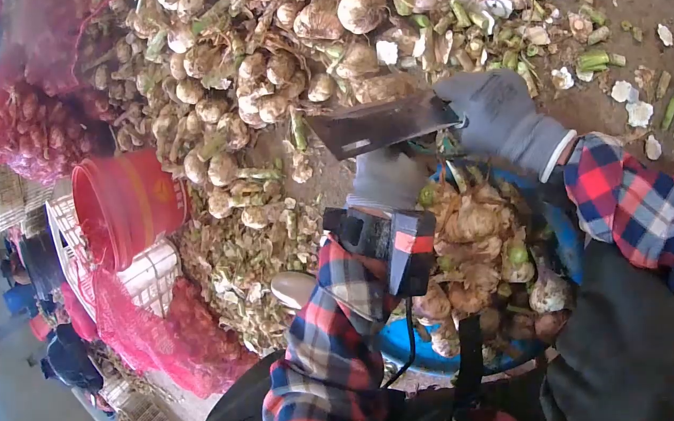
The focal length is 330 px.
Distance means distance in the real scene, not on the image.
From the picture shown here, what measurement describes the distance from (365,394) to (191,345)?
2.499 feet

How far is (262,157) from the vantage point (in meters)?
0.632

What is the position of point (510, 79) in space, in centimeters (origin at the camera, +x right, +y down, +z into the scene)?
(14.5, -11.4, 23.6)

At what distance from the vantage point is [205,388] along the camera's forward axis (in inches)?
32.26

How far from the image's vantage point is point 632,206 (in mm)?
180

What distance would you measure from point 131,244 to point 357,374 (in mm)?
590

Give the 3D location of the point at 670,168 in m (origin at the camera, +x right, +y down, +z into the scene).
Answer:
(0.531, -0.059, 0.318)

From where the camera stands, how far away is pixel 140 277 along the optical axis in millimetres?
770

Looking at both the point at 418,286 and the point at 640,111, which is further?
the point at 640,111

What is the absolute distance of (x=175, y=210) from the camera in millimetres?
761

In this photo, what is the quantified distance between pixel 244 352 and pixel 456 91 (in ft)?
2.729

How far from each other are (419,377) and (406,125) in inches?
25.08

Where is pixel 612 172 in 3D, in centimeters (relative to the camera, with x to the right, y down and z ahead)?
(21.0, -2.7, 18.5)

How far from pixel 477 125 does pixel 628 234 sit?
0.546 feet

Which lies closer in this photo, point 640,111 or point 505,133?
point 505,133

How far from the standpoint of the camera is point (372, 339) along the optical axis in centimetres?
26.8

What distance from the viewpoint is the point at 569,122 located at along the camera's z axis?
38.2cm

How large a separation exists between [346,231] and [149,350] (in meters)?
0.769

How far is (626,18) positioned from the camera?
278 mm

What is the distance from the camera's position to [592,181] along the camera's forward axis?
7.74 inches
